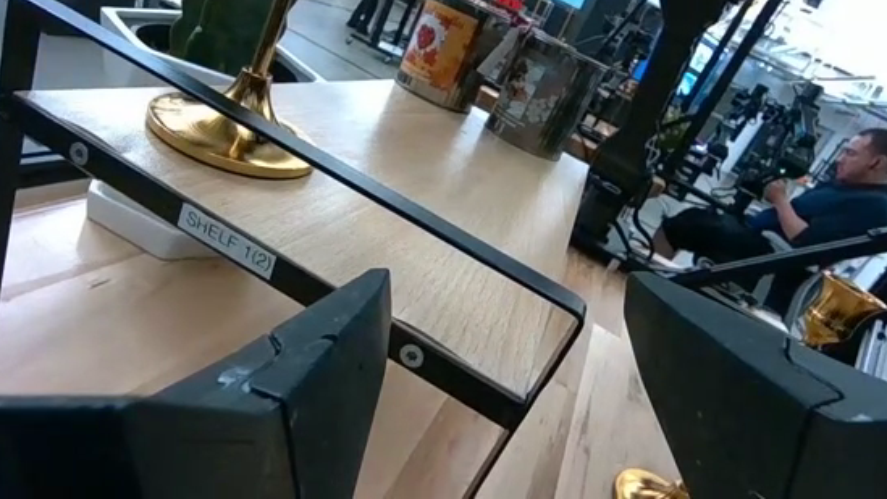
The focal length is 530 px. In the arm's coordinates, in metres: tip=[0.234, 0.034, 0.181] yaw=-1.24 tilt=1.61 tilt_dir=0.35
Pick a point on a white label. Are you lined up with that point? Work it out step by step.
White label: at (207, 230)
Spot straight below the gripper: (429, 449)
Error right in the image ≈ -0.081 m
Error up in the image ≈ 0.059 m
Image right, in the arm's axes = (cos(yaw), sin(yaw)) = (cos(-1.24), sin(-1.24)) = (0.325, -0.946)
Image up, in the arm's axes = (-sin(yaw), cos(yaw)) = (0.946, 0.325)
Move = error right · image right + error up · image up = -0.081 · (0.325, -0.946) + 0.059 · (0.946, 0.325) = (0.029, 0.096) m
Target = tip + move = (0.234, 0.034) + (0.029, 0.096) = (0.263, 0.130) m
Distance to move = √(0.029² + 0.096²) = 0.100 m
Lined up (within 0.02 m)? 0.100 ≥ 0.02, so no
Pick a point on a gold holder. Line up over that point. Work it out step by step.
Gold holder: at (186, 121)
Spot straight below the gripper: (429, 449)
Error right in the image ≈ -0.121 m
Error up in the image ≈ 0.113 m
Image right, in the arm's axes = (cos(yaw), sin(yaw)) = (cos(-1.24), sin(-1.24)) = (0.325, -0.946)
Image up, in the arm's axes = (-sin(yaw), cos(yaw)) = (0.946, 0.325)
Move = error right · image right + error up · image up = -0.121 · (0.325, -0.946) + 0.113 · (0.946, 0.325) = (0.068, 0.151) m
Target = tip + move = (0.234, 0.034) + (0.068, 0.151) = (0.302, 0.185) m
Distance to move = √(0.068² + 0.151²) = 0.166 m
Lined up already (within 0.02 m)? 0.166 ≥ 0.02, so no
